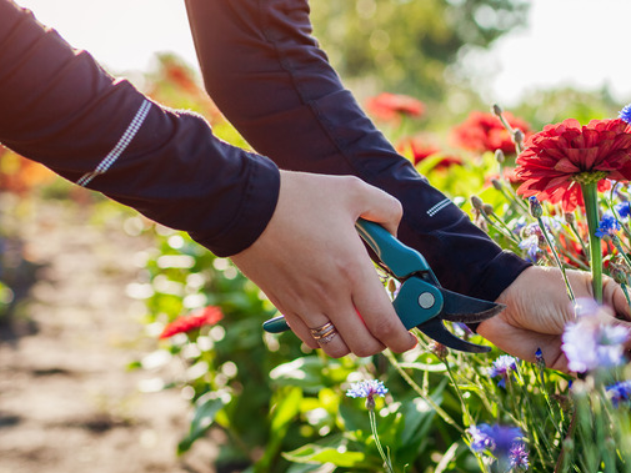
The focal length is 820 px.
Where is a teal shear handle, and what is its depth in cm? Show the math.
Position in the image: (399, 270)
Edges: (264, 323), (429, 271)
Size in the image = √((429 - 264)² + (323 - 271)²) = 173 px
Physical size ≈ 12.7 cm
Depth = focal length × physical size / size in the image = 820 × 12.7 / 173 = 60.2 cm
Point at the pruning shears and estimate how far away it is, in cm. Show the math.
Position in the image: (419, 293)
Edges: (356, 229), (489, 348)
Size in the image = √((489 - 356)² + (348 - 229)²) = 178 px
Physical size ≈ 13.0 cm
Depth = focal length × physical size / size in the image = 820 × 13.0 / 178 = 59.9 cm
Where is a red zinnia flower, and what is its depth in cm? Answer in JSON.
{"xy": [580, 157], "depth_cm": 52.9}
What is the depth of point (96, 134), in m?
0.530
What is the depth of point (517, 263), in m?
0.628
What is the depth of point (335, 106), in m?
0.705
